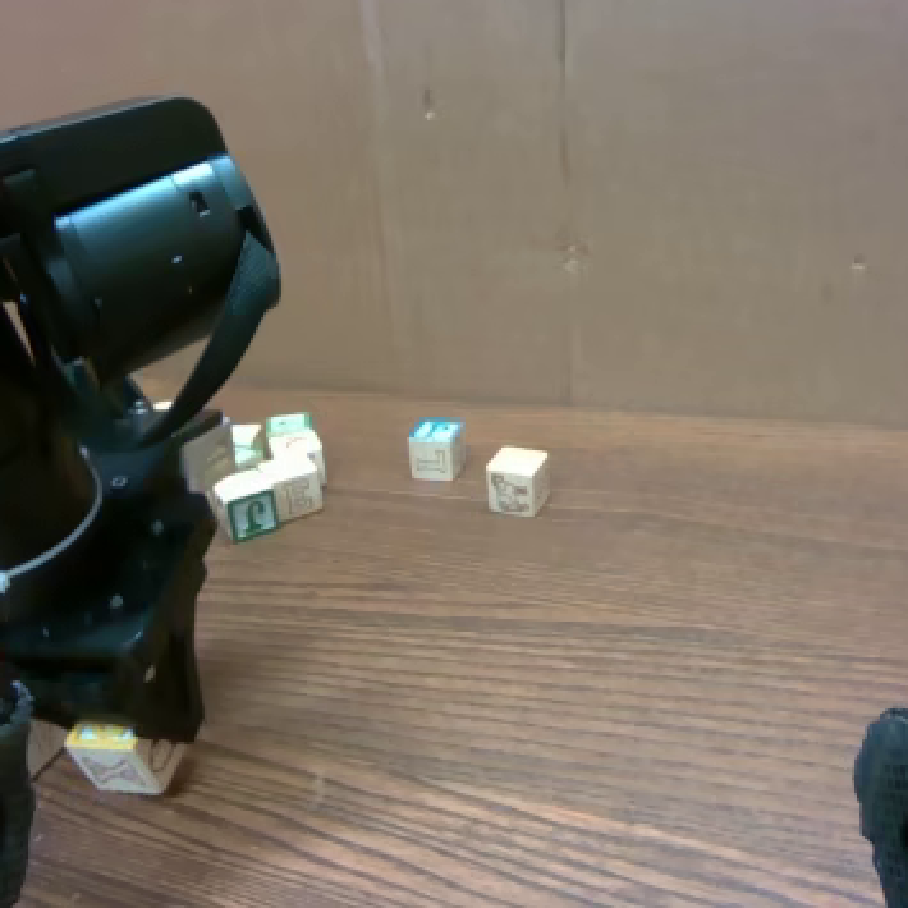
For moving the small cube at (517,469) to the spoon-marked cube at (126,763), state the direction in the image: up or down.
down
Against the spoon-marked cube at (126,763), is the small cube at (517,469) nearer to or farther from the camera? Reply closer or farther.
farther
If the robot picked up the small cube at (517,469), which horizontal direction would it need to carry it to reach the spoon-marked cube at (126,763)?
left
